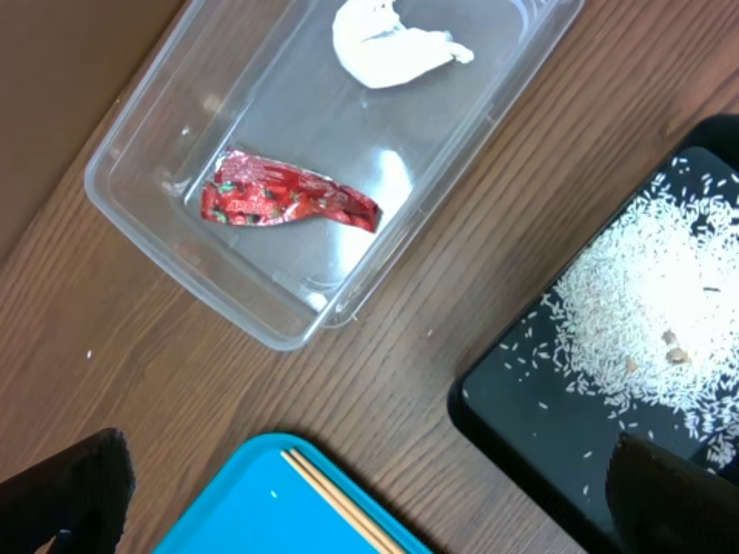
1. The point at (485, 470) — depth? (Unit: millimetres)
About 373 mm
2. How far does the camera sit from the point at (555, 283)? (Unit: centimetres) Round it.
About 36 cm
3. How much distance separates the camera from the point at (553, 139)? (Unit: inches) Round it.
About 14 in
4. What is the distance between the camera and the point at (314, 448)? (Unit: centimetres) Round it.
About 38 cm
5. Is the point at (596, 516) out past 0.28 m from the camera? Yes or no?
Yes
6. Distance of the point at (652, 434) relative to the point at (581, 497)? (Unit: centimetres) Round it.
About 7 cm
